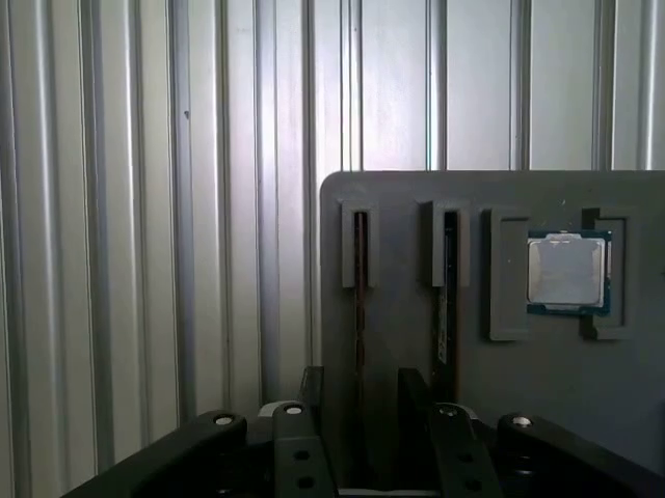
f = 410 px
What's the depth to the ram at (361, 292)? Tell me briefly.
About 176 mm from the camera.

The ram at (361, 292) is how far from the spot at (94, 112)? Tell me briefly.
I'd say 147 mm.

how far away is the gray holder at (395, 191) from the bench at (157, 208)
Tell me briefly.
The distance is about 109 mm.

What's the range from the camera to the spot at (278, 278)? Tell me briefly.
Its depth is about 191 mm.

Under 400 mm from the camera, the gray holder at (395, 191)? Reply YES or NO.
YES

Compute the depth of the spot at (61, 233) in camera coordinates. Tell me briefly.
Estimated at 189 mm.

